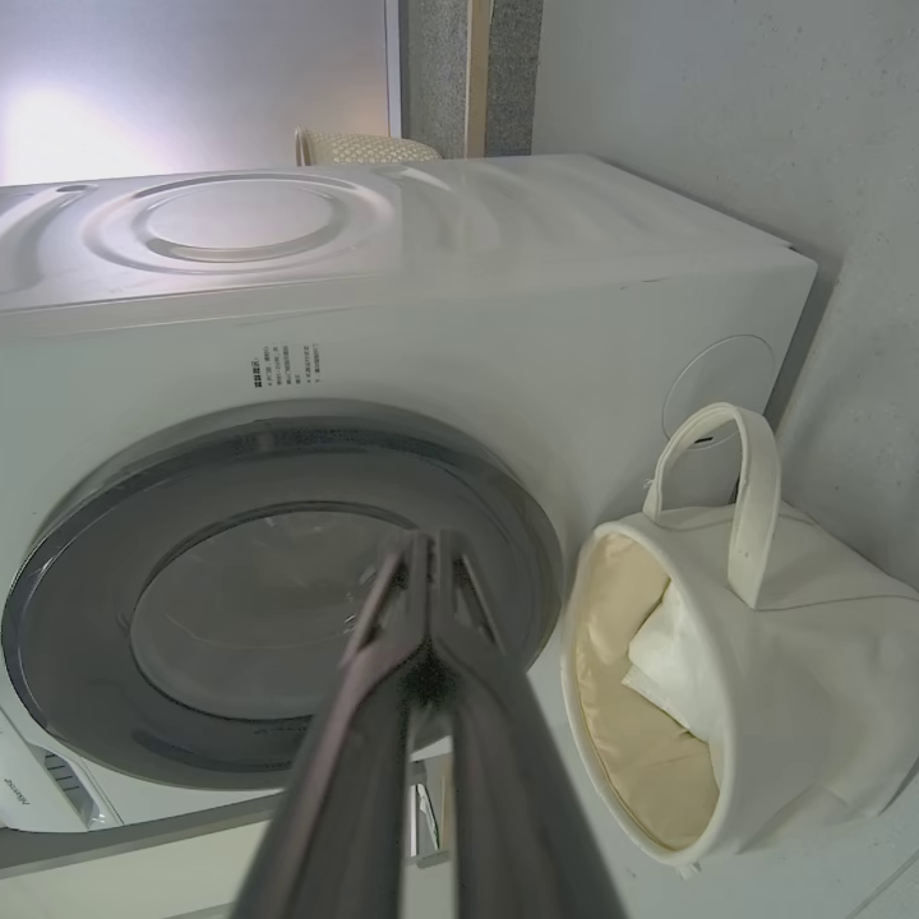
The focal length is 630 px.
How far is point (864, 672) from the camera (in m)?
0.425
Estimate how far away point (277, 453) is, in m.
0.433
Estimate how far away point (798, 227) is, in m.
0.578
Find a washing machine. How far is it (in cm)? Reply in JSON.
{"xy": [82, 423], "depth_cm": 42.1}
